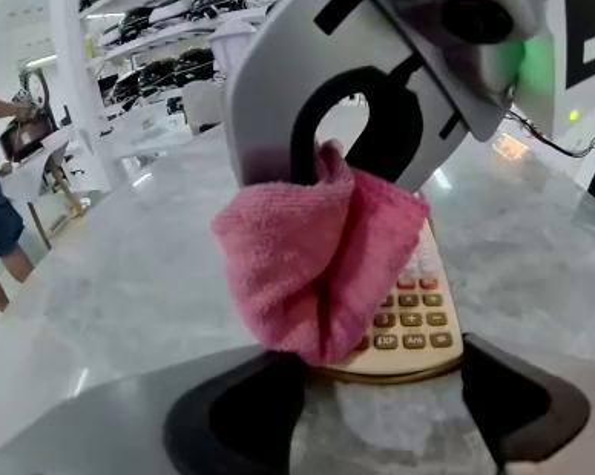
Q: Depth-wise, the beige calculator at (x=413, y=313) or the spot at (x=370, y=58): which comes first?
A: The spot at (x=370, y=58).
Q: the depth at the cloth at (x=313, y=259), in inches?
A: 3.7 inches.
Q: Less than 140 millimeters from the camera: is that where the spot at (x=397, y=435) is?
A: Yes.
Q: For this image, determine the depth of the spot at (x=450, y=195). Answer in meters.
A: 0.195 meters.
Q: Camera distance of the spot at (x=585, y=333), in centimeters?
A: 6.5 centimeters.
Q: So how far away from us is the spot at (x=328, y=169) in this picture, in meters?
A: 0.104 meters.
